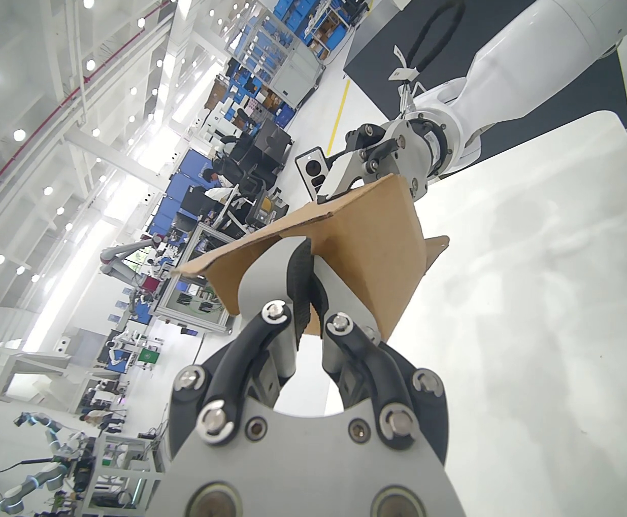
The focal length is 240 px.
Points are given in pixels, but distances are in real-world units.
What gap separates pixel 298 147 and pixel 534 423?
4.479 metres

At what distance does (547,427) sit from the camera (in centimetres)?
28.7

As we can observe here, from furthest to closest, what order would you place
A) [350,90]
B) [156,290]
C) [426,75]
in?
[350,90]
[156,290]
[426,75]

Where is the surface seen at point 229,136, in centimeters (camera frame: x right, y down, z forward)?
(-147.2, -213.1, 416.4)

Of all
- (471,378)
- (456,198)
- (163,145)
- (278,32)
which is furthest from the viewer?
(163,145)

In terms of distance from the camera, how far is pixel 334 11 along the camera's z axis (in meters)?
5.103

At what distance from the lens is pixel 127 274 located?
286.2cm

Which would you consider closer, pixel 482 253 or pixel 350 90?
pixel 482 253

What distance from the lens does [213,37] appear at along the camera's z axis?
23.653ft

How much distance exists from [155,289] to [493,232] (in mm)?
3405

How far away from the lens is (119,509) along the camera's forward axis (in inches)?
97.36

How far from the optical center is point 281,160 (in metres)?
4.396

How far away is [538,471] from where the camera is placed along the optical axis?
10.69 inches

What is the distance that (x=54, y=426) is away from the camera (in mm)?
2959

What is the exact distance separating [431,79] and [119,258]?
343.3 cm

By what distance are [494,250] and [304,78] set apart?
6.196 meters

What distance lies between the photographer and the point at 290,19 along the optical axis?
5206 mm

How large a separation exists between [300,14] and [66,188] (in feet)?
25.842

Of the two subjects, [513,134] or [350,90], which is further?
[350,90]

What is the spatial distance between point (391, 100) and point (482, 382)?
103.7cm

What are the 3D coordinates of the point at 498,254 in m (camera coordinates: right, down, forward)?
(0.333, -0.006, 0.431)

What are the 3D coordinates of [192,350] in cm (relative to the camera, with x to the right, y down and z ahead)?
(-202.9, 155.2, 396.0)

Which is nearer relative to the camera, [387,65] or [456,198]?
[456,198]
